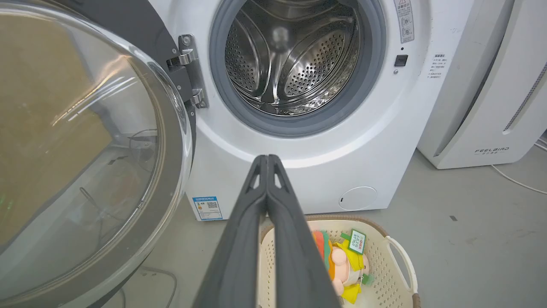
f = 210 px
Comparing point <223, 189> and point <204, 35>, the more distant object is point <223, 189>.
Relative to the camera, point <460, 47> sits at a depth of 0.65 metres.
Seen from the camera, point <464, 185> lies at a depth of 0.75 metres.
